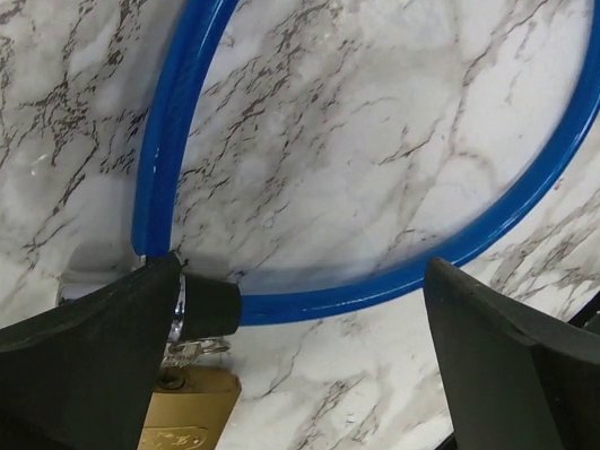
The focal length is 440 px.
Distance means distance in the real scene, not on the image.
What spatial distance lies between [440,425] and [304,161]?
21.4 cm

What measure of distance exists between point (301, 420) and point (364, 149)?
0.15 m

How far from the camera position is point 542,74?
19.0 cm

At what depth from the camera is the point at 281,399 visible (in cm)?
22.4

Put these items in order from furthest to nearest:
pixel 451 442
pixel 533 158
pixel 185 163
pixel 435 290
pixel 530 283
pixel 451 442 → pixel 530 283 → pixel 533 158 → pixel 185 163 → pixel 435 290

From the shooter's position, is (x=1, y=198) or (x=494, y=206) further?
(x=494, y=206)

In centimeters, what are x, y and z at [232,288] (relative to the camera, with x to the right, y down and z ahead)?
(-2.6, 2.4, 17.1)

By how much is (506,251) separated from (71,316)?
211 mm

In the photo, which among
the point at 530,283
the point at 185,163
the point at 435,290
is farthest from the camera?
the point at 530,283

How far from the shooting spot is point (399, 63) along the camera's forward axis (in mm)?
165

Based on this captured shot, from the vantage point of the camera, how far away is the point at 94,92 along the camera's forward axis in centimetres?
13.6

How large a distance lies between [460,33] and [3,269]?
0.18m

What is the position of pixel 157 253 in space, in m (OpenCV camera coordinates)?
(-0.050, 0.010, 0.157)

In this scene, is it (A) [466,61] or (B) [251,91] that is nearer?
(B) [251,91]

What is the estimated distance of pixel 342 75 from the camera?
160 mm

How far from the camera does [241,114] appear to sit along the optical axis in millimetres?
154

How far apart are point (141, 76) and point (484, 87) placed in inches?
5.34

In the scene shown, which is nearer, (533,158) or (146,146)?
(146,146)

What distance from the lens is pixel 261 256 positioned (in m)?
0.18

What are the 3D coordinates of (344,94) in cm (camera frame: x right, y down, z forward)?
(1.6, -4.9, 16.3)

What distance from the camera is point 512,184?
214 mm

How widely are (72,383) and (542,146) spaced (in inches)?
8.43

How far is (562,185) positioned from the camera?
22.6 cm
